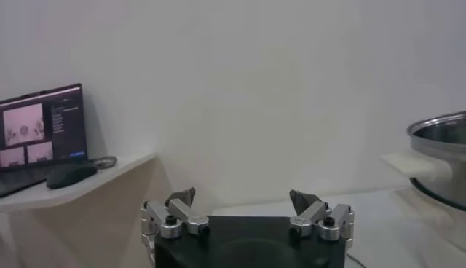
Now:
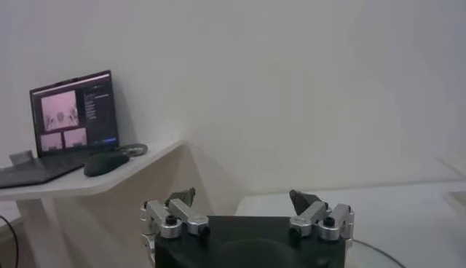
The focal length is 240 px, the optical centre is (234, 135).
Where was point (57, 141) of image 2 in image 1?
[19, 156]
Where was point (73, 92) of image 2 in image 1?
[39, 105]
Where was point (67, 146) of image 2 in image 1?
[30, 160]
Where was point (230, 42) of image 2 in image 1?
[201, 58]
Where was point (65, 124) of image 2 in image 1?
[30, 138]
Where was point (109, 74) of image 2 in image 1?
[80, 87]
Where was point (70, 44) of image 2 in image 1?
[39, 57]
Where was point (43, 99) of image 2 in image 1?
[5, 112]
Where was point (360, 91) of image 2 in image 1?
[321, 104]
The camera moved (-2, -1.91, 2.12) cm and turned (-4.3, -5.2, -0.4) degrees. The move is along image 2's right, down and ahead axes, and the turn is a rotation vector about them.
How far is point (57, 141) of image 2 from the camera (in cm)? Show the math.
Match in image 1: (19, 156)
Lens distortion: small
Corrected for the turn = (19, 156) rotated by (4.3, 5.2, 0.4) degrees = (56, 136)
Shift in y = 136 - 141 = -5 px, too small to triangulate
Depth ≈ 83.6 cm
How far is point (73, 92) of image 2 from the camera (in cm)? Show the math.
Match in image 1: (39, 105)
Lens distortion: small
Corrected for the turn = (39, 105) rotated by (4.3, 5.2, 0.4) degrees = (71, 88)
Shift in y = 88 - 92 = -4 px, too small to triangulate
Depth ≈ 80.8 cm
